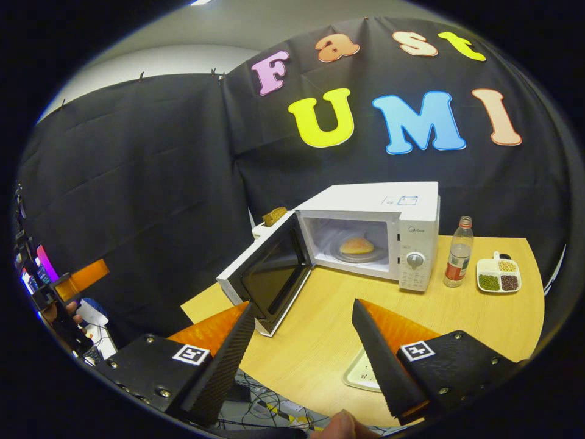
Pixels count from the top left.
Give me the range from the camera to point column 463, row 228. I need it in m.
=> About 0.310 metres.
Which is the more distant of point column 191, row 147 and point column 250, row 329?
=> Point column 191, row 147 is deeper.
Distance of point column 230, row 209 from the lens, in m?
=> Close to 1.192 metres.
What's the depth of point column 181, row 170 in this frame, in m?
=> 1.074 metres, roughly.
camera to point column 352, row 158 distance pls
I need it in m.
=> Point column 352, row 158 sits about 0.805 metres away.
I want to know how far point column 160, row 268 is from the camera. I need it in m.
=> Point column 160, row 268 sits about 0.992 metres away.
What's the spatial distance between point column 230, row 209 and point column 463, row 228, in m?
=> Straight line: 1.178 metres.
